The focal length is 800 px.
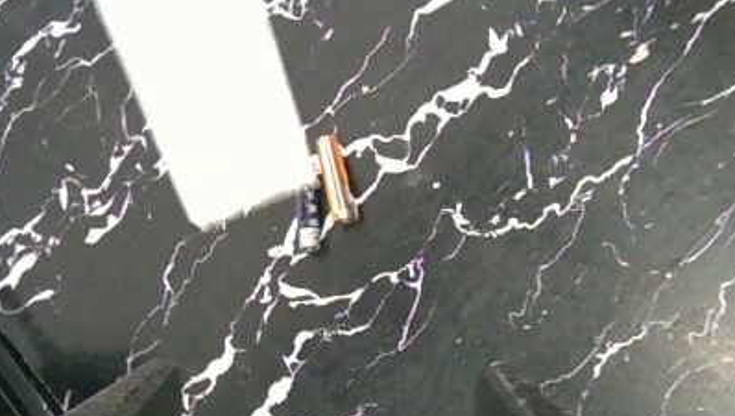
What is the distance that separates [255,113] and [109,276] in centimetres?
27.2

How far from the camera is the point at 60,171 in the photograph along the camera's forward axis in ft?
1.46

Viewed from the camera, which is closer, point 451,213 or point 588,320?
point 588,320

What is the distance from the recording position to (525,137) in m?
0.35

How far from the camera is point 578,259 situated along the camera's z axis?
33.0 cm

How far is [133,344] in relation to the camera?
0.40 meters

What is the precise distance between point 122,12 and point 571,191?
0.23m

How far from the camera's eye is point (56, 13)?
47.4 centimetres

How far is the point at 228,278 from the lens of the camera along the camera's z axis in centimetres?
38.8

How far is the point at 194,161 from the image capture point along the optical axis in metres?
0.17

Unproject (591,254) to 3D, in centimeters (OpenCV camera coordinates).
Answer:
(9.2, 1.9, 32.9)

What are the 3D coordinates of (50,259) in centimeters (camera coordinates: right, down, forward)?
(-17.1, 2.8, 43.1)

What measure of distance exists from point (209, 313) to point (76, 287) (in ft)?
0.28

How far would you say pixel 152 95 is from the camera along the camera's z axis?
161mm

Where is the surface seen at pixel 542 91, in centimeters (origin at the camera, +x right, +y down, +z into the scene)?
(7.6, -5.0, 35.5)

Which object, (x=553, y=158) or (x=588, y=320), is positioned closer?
(x=588, y=320)

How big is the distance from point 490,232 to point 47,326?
24.1cm

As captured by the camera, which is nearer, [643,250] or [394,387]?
[643,250]

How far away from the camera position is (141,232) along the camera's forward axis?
0.41 m

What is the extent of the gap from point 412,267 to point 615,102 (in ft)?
0.36

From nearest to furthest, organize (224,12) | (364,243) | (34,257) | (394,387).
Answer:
(224,12), (394,387), (364,243), (34,257)

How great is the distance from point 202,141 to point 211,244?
23.4 centimetres

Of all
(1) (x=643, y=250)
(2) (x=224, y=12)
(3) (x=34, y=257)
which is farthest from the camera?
(3) (x=34, y=257)
